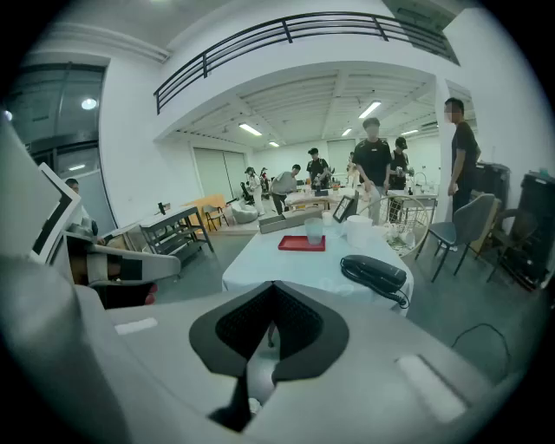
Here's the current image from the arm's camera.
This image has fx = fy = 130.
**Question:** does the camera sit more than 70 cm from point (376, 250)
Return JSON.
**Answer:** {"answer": false}

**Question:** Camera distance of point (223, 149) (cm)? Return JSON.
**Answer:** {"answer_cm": 440}

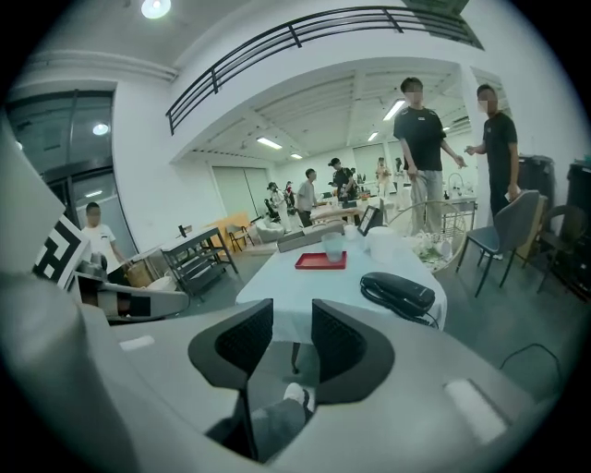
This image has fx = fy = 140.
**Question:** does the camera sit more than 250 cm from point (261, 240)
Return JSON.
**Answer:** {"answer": true}

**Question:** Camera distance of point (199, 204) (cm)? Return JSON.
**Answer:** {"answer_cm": 307}

